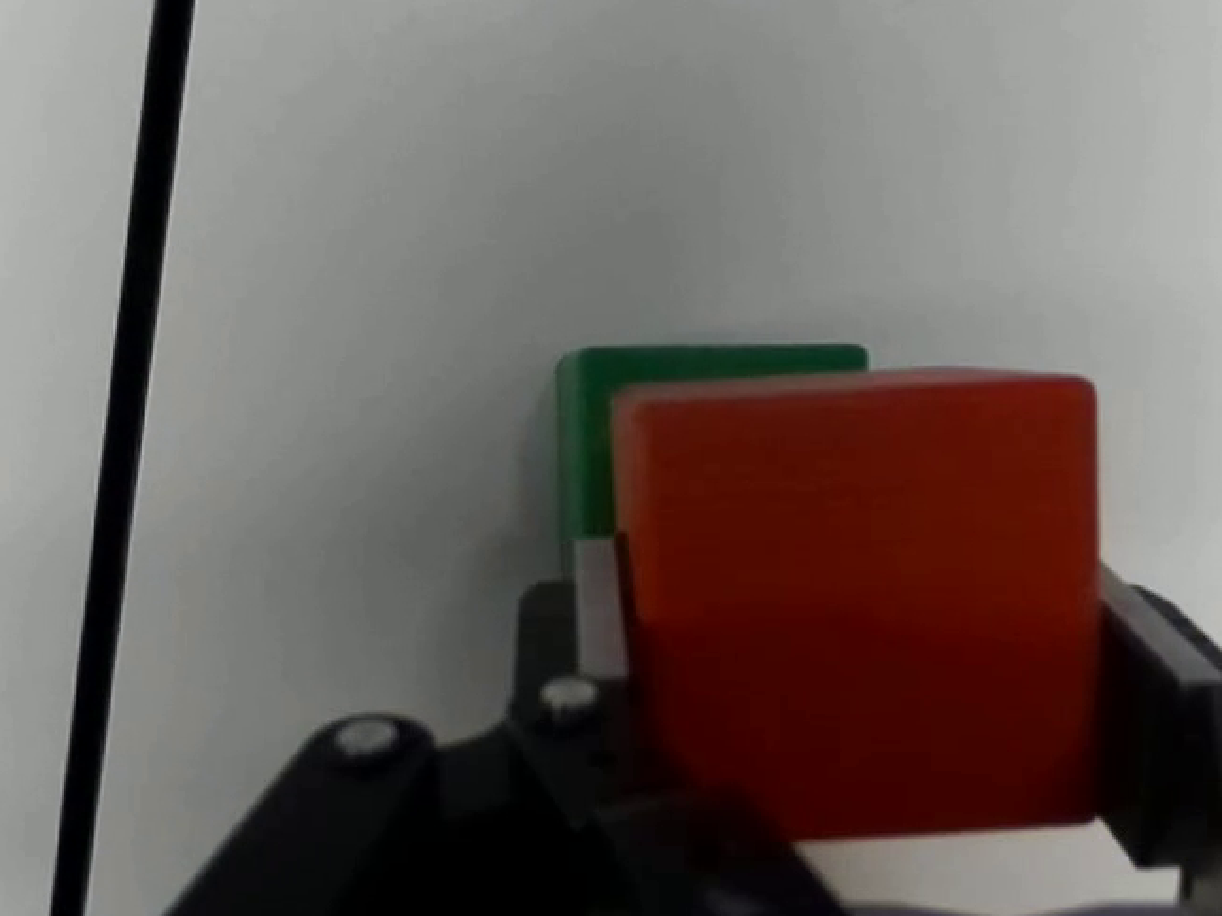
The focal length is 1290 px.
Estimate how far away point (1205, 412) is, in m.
0.271
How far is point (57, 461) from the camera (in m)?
0.257
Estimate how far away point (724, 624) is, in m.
0.144
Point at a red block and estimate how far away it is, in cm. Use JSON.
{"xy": [854, 508], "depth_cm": 14.3}
